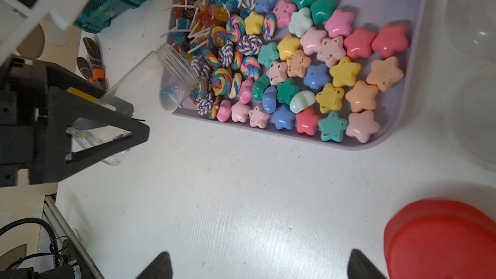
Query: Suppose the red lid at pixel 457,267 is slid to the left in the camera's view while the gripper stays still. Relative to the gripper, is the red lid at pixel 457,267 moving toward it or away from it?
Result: Toward it.
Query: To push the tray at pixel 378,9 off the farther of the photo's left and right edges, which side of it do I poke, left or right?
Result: Right.
